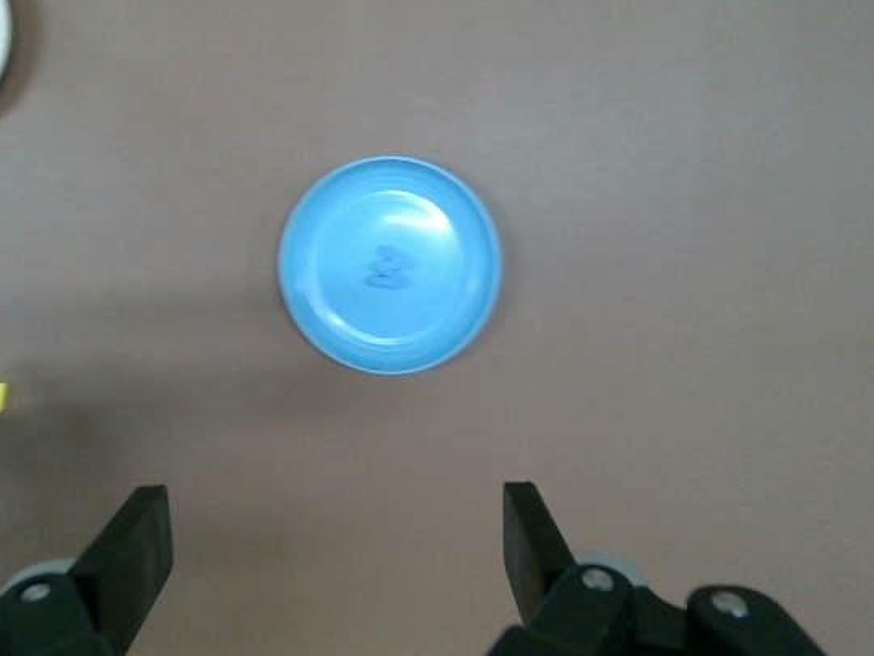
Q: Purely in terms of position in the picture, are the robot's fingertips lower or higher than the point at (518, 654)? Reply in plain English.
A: In the picture, the robot's fingertips appear higher than the point at (518, 654).
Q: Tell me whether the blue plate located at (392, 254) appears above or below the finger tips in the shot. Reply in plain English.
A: In the shot, the blue plate located at (392, 254) is above the finger tips.
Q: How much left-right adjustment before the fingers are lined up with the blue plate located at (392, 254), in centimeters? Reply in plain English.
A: The arm's lateral step to align the jaws with the blue plate located at (392, 254) is 2.7 centimeters to the right.
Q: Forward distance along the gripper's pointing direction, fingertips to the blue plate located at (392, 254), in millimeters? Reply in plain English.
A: Along the gripper's pointing direction, the blue plate located at (392, 254) lies ahead of the fingertips by 425 millimeters.
